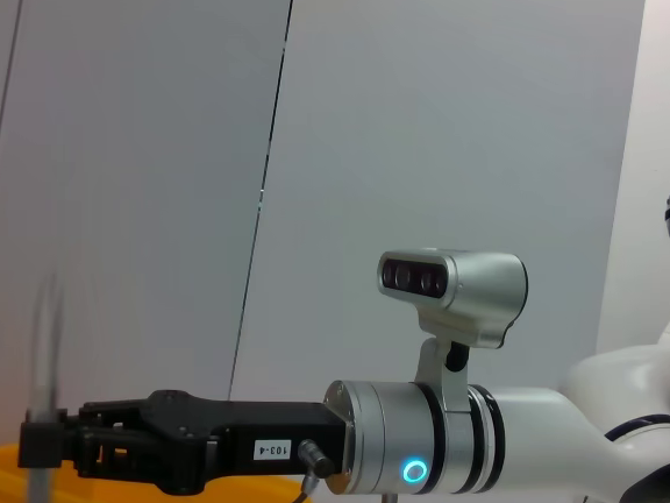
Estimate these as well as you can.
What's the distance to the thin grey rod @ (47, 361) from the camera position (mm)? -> 549 millimetres.
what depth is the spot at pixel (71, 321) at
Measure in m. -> 0.569 metres.
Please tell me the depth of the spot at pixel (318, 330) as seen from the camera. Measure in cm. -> 83.3 centimetres.
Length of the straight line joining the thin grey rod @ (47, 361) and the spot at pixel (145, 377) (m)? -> 0.143 metres.
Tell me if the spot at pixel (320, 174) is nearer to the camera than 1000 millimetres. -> Yes.
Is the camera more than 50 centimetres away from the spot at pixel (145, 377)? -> Yes.
